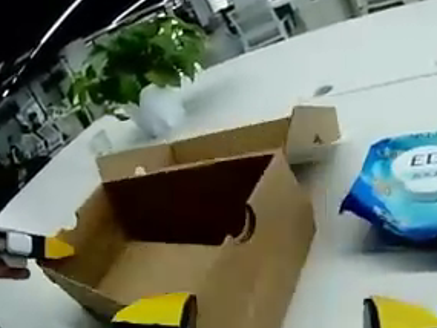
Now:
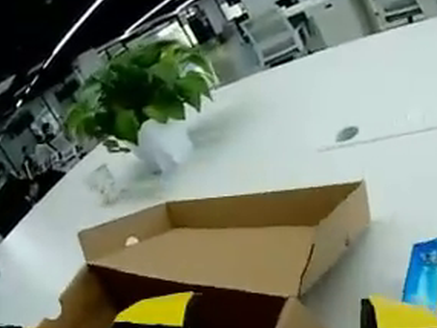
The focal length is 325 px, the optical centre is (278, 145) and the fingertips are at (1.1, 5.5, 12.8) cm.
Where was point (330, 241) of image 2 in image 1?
[303, 130]
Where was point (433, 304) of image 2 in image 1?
[383, 178]
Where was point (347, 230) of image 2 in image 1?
[317, 131]
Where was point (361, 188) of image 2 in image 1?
[332, 112]
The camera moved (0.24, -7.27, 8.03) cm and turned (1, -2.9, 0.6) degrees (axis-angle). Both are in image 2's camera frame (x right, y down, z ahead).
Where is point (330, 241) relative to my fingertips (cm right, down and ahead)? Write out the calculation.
Same point in image 1: (303, 130)
Lens distortion: small
With the camera's turn undone = (303, 130) rotated by (-1, 2.9, -0.6) degrees = (319, 135)
Parallax in y = 135 - 241 = -106 px
Pixels from centre = 135 - 145 = -10 px
Depth = (focal length * move down - pixels from centre * move ahead) / parallax = (325 * (-7.27) - (-10) * 8.03) / (-106) = (-2362.75 - (-80.3)) / (-106) = -2282.45 / (-106) = 21.5 cm
Right of the camera: about 3.6 cm
Down from the camera: about 6.6 cm
From the fingertips = (right, down, depth) - fingertips = (3.6, 6.6, 21.5) - (1.1, 5.5, 12.8) = (2.5, 1.1, 8.7) cm
Between the fingers? no
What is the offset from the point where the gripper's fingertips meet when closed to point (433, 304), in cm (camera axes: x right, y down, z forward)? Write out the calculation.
Same point in image 1: (383, 178)
Lens distortion: too large to triangulate
Depth: about 17.6 cm
Right of the camera: about 10.1 cm
Down from the camera: about 10.3 cm
From the fingertips = (right, down, depth) - fingertips = (10.1, 10.3, 17.6) - (1.1, 5.5, 12.8) = (9.0, 4.8, 4.8) cm
Between the fingers? no
